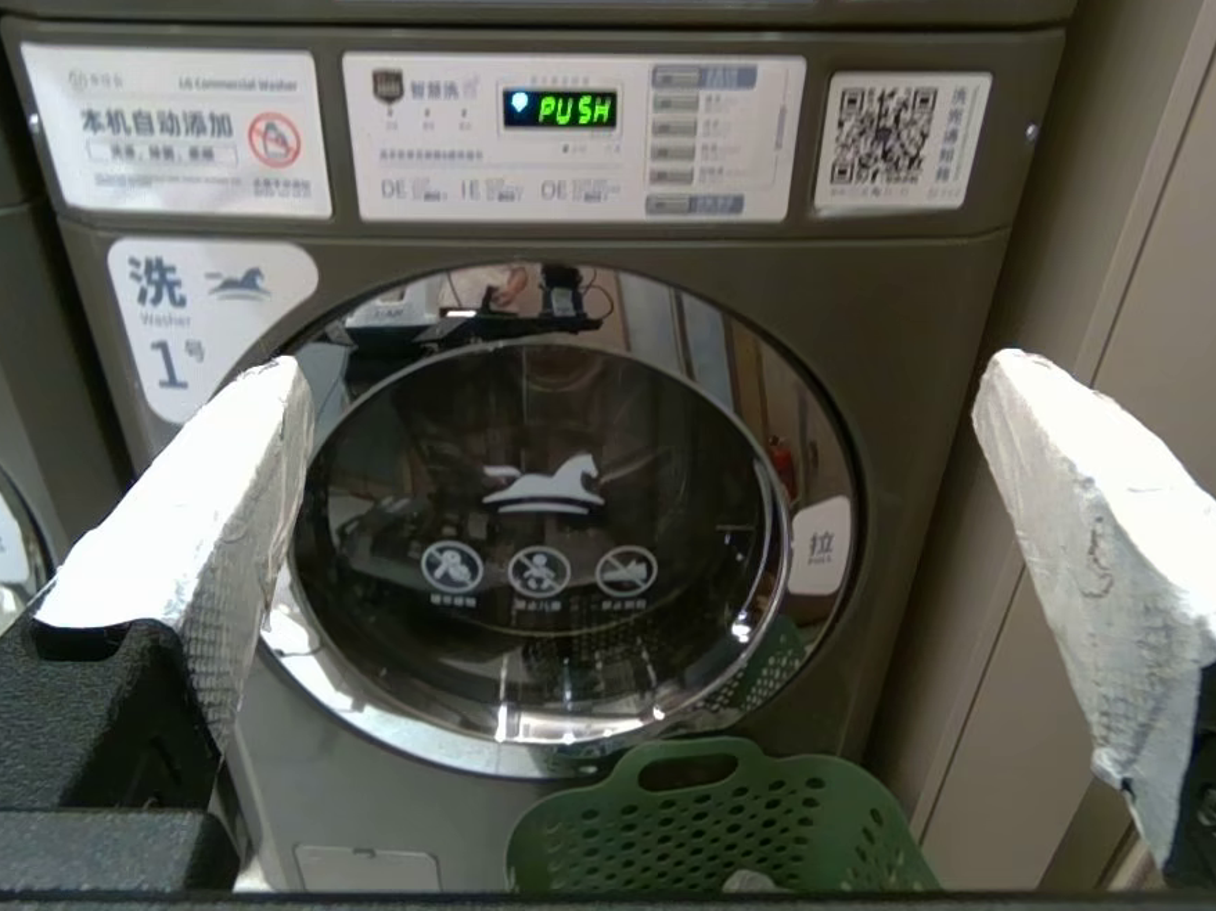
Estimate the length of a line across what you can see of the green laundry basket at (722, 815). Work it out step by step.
Physical size ≈ 36.9 cm
Edge pixels: (524, 815), (900, 815)
Size in pixels = 900 − 524 = 376 px
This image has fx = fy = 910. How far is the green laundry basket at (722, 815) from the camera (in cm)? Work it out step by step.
Depth = focal length × physical size / size in pixels = 910 × 36.9 / 376 = 89.3 cm
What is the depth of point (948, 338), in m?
0.674
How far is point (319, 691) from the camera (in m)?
0.846
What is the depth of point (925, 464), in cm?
74.4
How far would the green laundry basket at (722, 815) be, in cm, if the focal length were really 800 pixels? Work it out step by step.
Depth = focal length × physical size / size in pixels = 800 × 36.9 / 376 = 78.5 cm
